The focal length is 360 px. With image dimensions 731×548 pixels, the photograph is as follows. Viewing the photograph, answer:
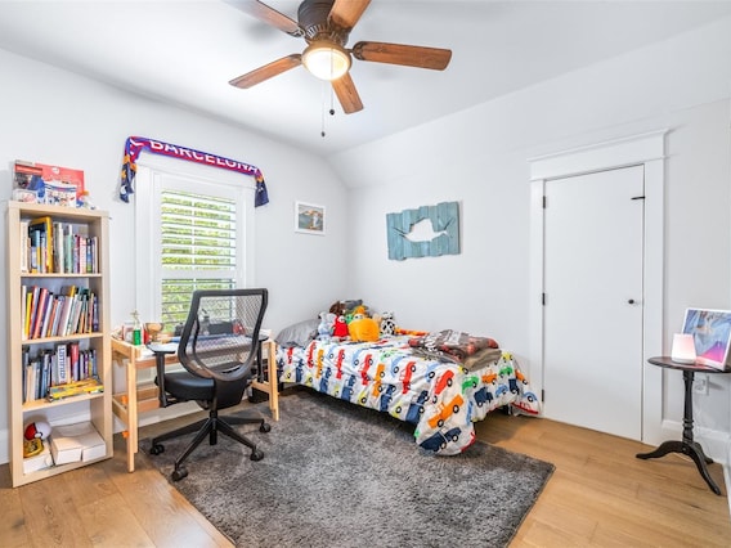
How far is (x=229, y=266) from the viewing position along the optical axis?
3553 millimetres

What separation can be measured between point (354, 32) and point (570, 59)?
1442mm

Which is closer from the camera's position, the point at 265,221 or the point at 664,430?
the point at 664,430

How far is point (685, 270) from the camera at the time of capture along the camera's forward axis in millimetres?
2353

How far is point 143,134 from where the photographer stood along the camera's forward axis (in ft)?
9.92

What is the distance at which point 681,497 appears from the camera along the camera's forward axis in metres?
1.85

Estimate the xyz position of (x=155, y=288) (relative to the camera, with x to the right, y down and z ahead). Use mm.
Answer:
(-1729, 122, 3073)

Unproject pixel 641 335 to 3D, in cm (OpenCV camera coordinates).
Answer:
(199, 44, 251)

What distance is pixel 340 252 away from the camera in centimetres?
464

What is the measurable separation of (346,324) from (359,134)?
1.94m

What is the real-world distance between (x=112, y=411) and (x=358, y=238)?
9.66 ft

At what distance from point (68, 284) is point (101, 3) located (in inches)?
70.5

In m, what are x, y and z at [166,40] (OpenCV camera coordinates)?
(-1.21, -1.43, 2.27)

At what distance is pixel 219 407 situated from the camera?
2.38 meters

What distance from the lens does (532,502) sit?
1843mm

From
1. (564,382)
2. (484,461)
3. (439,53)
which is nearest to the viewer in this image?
(439,53)

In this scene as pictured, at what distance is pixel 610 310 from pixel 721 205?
946 millimetres

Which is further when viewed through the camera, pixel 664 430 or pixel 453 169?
pixel 453 169

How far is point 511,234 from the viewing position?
126 inches

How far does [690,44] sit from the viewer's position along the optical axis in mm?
2075

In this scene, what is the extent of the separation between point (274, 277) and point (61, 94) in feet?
7.08

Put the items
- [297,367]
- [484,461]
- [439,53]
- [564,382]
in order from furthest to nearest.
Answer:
[297,367]
[564,382]
[484,461]
[439,53]

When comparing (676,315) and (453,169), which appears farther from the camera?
(453,169)
